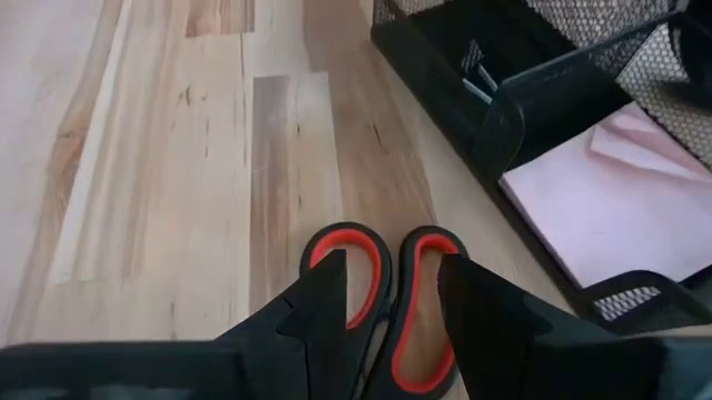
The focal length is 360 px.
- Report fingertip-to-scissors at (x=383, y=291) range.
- 1.6 inches
